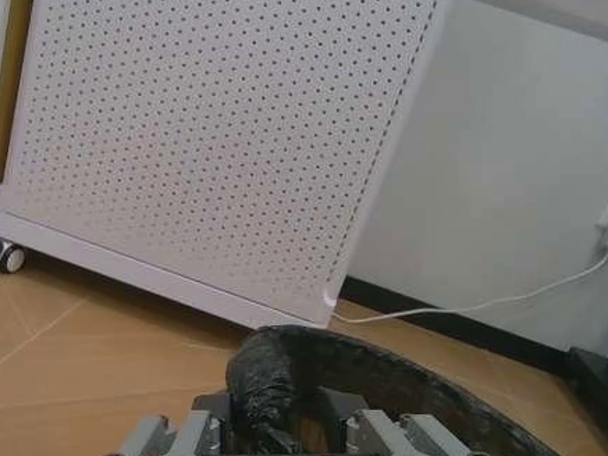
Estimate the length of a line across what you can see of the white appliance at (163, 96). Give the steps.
Actual span ≈ 54.9 cm
Edge pixels: (23, 71), (396, 140)
Span in the image = √((396 − 23)² + (140 − 71)²) = 379 px
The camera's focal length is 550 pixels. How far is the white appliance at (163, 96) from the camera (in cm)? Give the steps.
Depth = focal length × actual span ÷ span in the image = 550 × 54.9 ÷ 379 = 79.7 cm
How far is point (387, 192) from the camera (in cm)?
123.5
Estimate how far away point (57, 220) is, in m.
0.864
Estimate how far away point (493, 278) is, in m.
1.263
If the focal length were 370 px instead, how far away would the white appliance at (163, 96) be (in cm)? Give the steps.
Depth = focal length × actual span ÷ span in the image = 370 × 54.9 ÷ 379 = 53.6 cm
